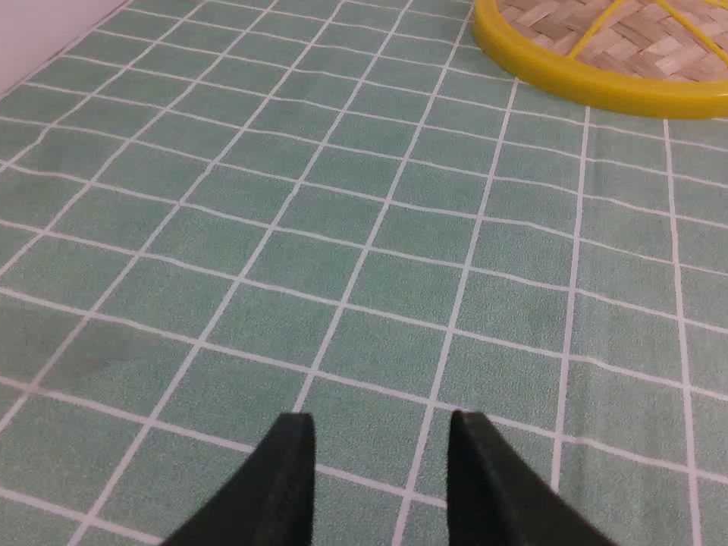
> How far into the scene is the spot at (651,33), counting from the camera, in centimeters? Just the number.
49
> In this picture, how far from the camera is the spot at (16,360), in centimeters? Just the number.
27
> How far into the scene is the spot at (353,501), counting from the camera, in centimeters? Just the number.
23
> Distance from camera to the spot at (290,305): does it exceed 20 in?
Nope.
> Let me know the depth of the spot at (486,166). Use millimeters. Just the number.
397
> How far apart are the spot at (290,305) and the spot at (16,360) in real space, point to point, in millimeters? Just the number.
110
